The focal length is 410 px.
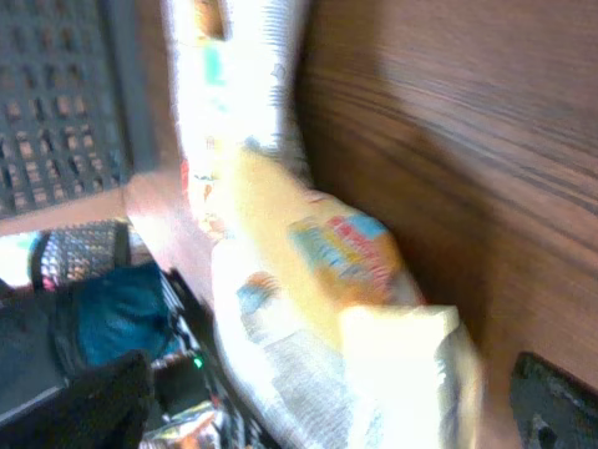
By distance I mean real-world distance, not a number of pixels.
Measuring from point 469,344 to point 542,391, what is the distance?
0.111 meters

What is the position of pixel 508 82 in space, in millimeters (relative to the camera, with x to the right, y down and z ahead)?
(76, -51, 139)

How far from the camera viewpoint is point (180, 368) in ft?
1.621

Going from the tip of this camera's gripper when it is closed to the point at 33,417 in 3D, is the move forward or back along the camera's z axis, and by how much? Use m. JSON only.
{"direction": "back", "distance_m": 0.029}

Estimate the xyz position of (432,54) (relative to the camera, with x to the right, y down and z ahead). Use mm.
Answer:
(56, -71, 165)

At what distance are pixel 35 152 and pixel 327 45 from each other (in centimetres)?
44.1

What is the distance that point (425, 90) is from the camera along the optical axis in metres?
0.172

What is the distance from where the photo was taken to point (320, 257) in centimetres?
17.5

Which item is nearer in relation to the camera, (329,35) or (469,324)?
(469,324)

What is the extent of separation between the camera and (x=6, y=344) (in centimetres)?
109.4

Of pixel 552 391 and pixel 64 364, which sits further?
pixel 64 364

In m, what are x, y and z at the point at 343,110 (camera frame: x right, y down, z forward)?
(0.025, -0.063, 0.221)

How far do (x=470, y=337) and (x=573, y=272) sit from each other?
0.060 metres

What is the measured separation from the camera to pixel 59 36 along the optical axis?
0.477m

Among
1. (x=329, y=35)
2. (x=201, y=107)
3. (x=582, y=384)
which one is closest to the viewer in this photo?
(x=582, y=384)

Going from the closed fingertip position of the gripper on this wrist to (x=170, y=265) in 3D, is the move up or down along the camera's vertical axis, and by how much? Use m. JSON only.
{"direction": "down", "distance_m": 0.032}

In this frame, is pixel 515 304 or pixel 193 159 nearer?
pixel 515 304

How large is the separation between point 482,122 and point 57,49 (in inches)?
19.82

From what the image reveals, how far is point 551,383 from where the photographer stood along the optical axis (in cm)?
7.4

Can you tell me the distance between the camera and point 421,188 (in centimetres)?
18.5

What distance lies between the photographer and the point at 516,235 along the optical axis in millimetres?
149

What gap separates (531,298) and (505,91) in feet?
0.260

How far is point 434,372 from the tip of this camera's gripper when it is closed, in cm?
5.7

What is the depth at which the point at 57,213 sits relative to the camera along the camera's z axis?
881 millimetres

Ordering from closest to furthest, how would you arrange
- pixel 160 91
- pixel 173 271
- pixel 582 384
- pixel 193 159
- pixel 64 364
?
pixel 582 384
pixel 193 159
pixel 160 91
pixel 173 271
pixel 64 364

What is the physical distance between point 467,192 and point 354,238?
5.4 cm

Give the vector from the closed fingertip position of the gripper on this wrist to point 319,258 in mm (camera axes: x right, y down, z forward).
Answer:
(2, -20, 80)
